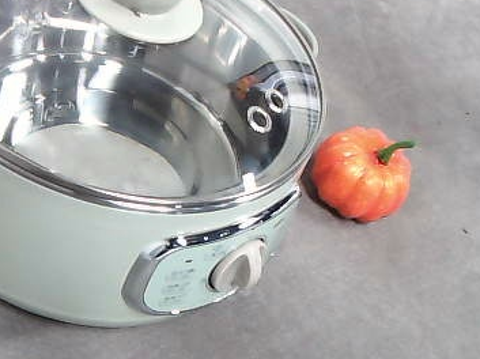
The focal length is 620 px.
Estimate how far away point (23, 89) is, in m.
0.42
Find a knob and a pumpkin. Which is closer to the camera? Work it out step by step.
Knob: at (237, 272), depth ~ 35.8 cm
Pumpkin: at (361, 173), depth ~ 50.9 cm
Compare the depths: 35.8 < 50.9
Closer to the camera: knob
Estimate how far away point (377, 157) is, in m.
0.52
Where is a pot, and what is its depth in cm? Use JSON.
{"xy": [110, 105], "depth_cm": 47.6}
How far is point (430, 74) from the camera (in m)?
0.72
